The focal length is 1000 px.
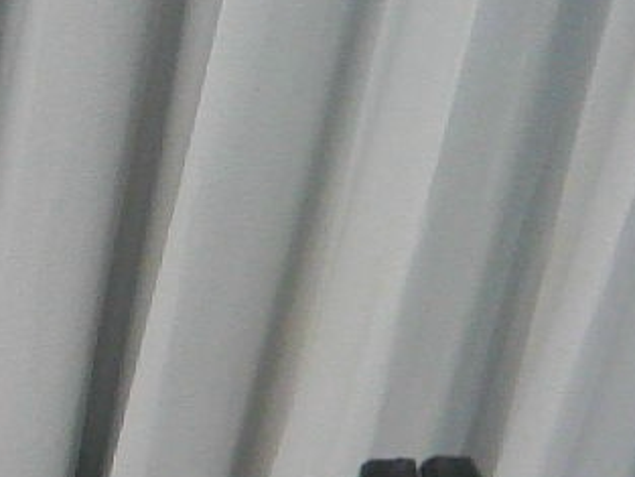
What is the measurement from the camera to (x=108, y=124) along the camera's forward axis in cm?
61.8

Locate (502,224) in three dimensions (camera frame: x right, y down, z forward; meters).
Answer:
(0.108, -0.009, 0.579)

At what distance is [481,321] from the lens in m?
0.587

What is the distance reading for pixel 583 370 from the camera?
538 millimetres

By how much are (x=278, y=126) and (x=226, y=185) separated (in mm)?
46

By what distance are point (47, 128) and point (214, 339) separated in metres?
0.156

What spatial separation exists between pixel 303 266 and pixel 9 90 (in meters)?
0.203

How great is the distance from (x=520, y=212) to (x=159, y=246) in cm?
22.8

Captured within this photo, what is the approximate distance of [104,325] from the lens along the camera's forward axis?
2.146ft

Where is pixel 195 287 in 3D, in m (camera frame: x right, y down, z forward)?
(-0.071, 0.029, 0.596)

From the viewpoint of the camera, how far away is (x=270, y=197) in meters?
0.600

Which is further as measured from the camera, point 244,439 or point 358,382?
point 244,439

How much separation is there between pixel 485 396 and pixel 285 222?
0.532 ft

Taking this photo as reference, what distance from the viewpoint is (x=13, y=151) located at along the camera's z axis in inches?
24.15

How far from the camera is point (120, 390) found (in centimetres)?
65.9

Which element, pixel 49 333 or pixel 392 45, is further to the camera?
pixel 49 333

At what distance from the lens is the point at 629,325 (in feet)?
1.792

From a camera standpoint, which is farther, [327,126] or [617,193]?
[327,126]

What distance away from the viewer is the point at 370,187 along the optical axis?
1.884 ft

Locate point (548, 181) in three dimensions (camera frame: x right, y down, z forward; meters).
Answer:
(0.137, -0.034, 0.584)

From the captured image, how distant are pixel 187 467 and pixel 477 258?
218 millimetres
